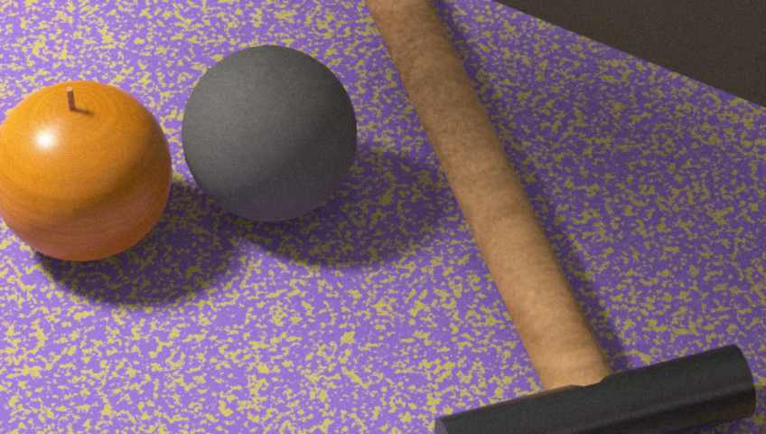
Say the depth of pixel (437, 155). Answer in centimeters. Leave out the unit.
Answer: 96.9
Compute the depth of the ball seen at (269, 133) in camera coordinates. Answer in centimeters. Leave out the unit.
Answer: 91.6
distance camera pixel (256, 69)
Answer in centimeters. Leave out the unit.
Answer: 92.6
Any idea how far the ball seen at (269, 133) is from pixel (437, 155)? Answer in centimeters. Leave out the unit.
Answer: 8.2
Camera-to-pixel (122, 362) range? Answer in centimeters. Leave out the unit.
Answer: 91.5
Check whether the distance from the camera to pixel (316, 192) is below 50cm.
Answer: No.
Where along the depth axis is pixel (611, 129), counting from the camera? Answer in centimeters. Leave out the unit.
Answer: 99.7
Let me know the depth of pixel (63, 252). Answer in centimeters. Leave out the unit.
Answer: 92.5
